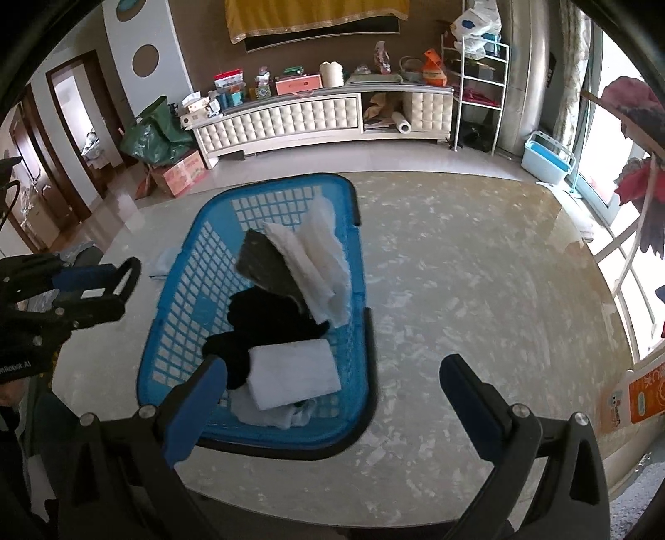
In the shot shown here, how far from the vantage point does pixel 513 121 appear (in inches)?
42.71

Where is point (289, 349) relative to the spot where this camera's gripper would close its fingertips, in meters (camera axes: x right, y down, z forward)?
(-0.043, 0.024, 0.097)

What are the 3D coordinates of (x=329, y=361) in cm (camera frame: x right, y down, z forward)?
(-0.5, 7.8, 24.7)

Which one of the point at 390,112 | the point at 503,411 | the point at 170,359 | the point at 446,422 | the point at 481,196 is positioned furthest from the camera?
the point at 390,112

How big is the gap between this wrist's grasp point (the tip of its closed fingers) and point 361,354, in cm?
2.2

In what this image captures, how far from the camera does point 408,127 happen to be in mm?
1314

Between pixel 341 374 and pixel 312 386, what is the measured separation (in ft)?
0.14

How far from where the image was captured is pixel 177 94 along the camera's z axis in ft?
4.15

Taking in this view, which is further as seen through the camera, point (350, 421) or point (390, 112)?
point (390, 112)

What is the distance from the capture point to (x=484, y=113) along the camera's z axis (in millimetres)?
1287

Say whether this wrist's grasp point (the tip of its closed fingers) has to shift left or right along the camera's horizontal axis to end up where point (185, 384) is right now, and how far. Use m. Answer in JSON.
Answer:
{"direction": "left", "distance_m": 0.057}

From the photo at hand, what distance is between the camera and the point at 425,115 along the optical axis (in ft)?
4.07

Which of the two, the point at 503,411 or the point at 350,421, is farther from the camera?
the point at 350,421

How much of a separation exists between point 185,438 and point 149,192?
215.3 centimetres

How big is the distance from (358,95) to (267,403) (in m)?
1.54

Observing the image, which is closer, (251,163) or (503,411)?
(503,411)

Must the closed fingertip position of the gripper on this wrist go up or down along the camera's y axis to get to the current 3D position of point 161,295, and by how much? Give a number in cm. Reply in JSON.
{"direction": "up", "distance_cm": 2.5}

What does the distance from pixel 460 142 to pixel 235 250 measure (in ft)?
5.41

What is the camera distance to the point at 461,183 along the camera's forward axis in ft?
1.46

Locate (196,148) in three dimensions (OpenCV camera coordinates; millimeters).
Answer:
(-960, -936, 1395)

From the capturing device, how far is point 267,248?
9.38 inches

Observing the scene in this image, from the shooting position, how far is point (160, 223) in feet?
1.62

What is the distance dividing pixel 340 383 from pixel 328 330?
56 mm

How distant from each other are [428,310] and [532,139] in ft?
5.72

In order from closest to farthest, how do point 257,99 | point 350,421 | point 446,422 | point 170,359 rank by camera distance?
point 350,421, point 170,359, point 446,422, point 257,99

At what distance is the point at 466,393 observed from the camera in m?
0.08

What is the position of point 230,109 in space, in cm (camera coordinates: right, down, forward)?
(-63.9, -106.0, 119.8)
